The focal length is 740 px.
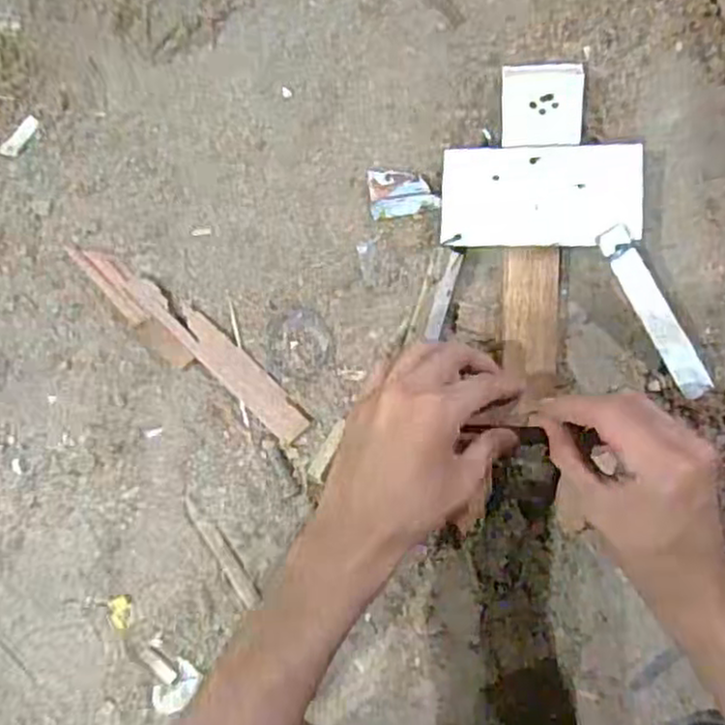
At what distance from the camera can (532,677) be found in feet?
1.593

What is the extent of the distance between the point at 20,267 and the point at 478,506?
33.5 cm

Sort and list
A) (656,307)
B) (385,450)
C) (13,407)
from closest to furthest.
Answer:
(385,450)
(656,307)
(13,407)

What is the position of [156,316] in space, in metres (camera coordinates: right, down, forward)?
(-0.132, -0.030, 0.493)

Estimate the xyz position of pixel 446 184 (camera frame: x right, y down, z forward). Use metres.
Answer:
(0.054, -0.114, 0.471)

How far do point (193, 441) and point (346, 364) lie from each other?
0.111 metres

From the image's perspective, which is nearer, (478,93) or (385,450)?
(385,450)

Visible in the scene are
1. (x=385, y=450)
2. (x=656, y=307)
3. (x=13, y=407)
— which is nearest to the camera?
(x=385, y=450)

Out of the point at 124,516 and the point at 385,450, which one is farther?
the point at 124,516

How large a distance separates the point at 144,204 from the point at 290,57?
0.440 ft

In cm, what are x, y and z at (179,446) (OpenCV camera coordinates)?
(-11.8, 5.5, 49.7)

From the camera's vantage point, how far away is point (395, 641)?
0.490 metres

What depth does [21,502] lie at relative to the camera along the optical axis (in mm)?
502

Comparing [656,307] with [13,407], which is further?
[13,407]

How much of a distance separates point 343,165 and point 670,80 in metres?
0.223

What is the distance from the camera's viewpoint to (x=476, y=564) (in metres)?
0.486

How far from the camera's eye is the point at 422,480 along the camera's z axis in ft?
1.301

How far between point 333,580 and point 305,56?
1.068 feet

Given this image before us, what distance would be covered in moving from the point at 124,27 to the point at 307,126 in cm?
13.4

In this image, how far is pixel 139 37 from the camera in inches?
19.28

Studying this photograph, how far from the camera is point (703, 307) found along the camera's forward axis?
471mm

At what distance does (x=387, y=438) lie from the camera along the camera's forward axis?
1.305 ft

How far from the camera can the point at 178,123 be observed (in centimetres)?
48.9
